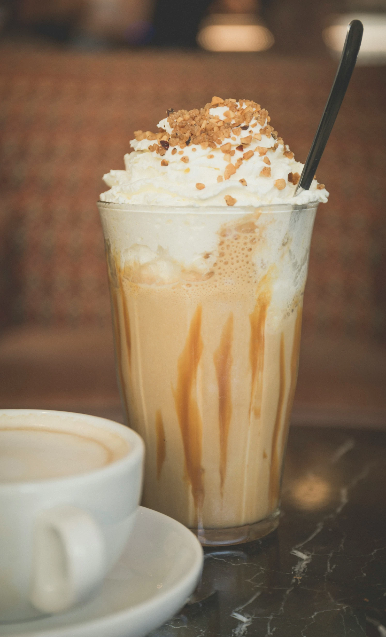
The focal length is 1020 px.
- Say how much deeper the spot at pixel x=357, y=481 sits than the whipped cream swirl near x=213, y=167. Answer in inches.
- about 2.8 inches
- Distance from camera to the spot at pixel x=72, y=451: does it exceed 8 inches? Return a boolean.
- true
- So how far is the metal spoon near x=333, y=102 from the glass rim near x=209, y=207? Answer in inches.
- about 2.6 inches
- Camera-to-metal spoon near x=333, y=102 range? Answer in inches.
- about 16.2 inches
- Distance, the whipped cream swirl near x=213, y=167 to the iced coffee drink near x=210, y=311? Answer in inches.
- about 2.3 inches
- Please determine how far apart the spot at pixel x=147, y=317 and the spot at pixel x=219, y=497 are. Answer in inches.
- about 3.2 inches
